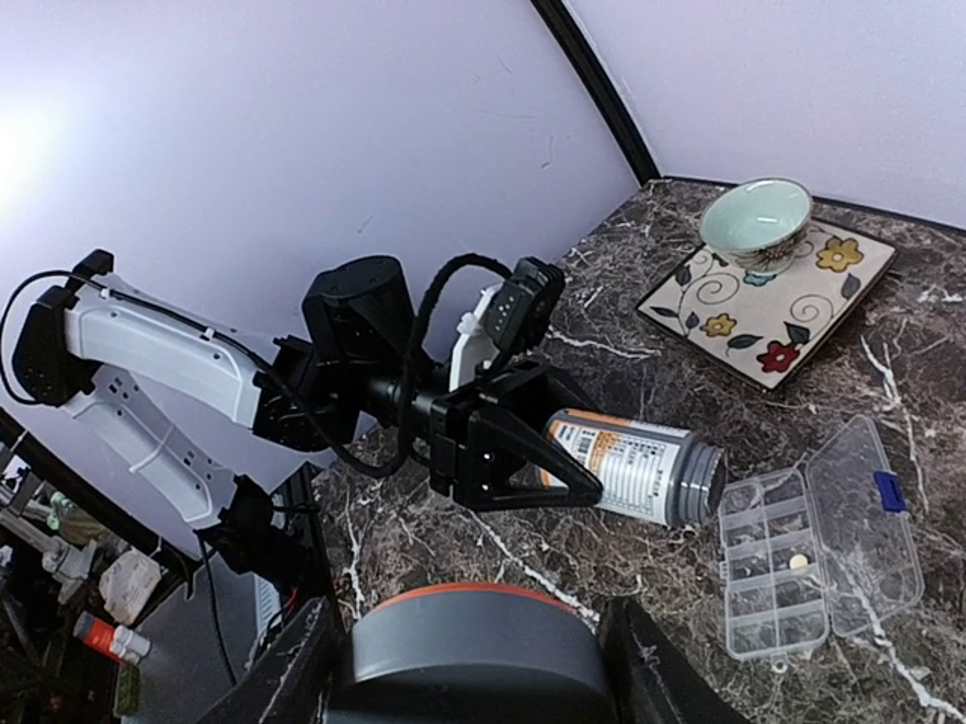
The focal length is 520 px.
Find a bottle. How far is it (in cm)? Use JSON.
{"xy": [661, 478], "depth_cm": 24.3}
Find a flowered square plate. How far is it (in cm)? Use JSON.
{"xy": [759, 323], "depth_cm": 42.3}
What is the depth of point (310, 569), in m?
0.553
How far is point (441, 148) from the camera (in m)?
0.676
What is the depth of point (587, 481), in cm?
26.7
